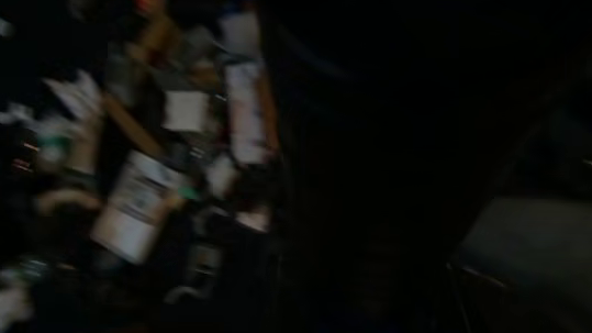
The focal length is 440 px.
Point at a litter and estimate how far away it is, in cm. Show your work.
Position in the image: (143, 192)
Endpoints: (115, 252), (160, 162)
Size in pixels = sqrt((160 - 115)**2 + (252 - 162)**2) = 101 px
Real size ~ 16.0 cm
Distance from the camera = focal length * real size / size in pixels = 440 * 16.0 / 101 = 69.7 cm
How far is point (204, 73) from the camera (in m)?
0.73
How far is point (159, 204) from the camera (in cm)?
70.4
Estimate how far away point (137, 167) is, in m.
0.72
